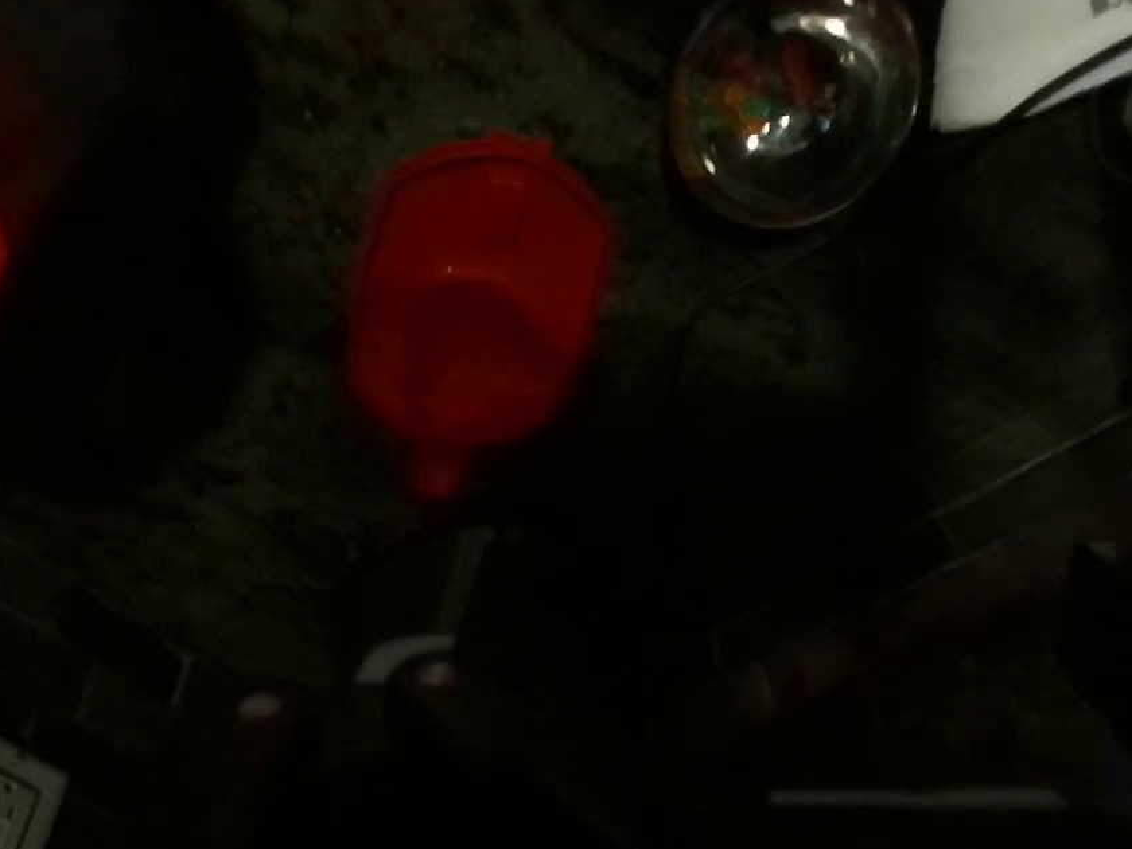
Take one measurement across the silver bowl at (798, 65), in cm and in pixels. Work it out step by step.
Physical size ~ 12.8 cm
Edge pixels: (670, 107), (917, 107)
Size in the image = 917 - 670 = 247 px
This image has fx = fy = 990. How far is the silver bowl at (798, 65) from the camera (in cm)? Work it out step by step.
Distance from the camera = focal length * physical size / size in the image = 990 * 12.8 / 247 = 51.3 cm
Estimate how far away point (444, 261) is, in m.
0.547
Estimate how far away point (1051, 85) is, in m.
0.509
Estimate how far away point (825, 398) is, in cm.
66.3
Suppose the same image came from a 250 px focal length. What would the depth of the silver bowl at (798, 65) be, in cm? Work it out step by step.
Distance from the camera = focal length * physical size / size in the image = 250 * 12.8 / 247 = 13.0 cm
